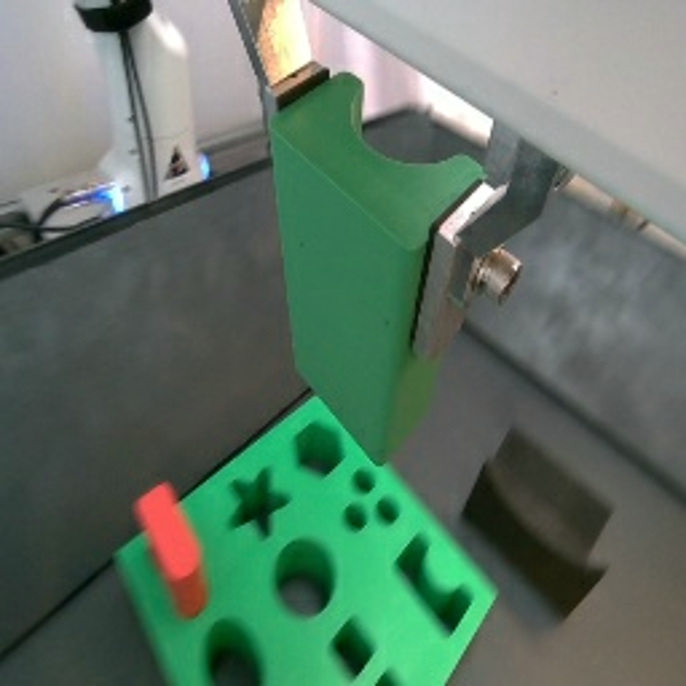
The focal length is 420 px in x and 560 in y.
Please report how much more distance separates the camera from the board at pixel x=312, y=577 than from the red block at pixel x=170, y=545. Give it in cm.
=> Just about 9.8cm.
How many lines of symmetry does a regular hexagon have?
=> A regular hexagon has six lines of symmetry.
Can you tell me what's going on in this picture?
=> A gripper is holding a green block with a curved notch above a board with shaped holes, with another block lying nearby and white robotic equipment in the background.
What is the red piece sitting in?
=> The green board with cutouts
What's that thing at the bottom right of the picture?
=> It's a dark block with a curved notch in it.
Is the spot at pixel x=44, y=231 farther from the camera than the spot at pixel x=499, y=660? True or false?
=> True
